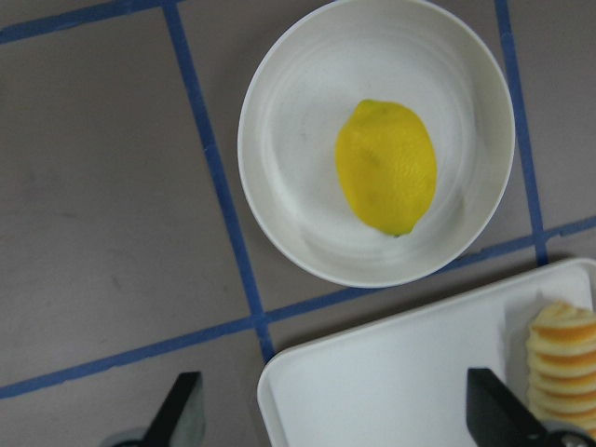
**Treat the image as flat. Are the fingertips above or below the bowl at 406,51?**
below

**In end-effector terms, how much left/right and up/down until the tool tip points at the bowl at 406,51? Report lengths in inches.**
right by 2.5 inches, up by 6.4 inches

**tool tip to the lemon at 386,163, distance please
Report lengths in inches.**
5.7 inches

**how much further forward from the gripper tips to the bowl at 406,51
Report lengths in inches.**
6.6 inches

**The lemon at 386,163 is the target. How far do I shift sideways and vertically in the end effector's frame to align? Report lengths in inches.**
right by 1.6 inches, up by 3.2 inches

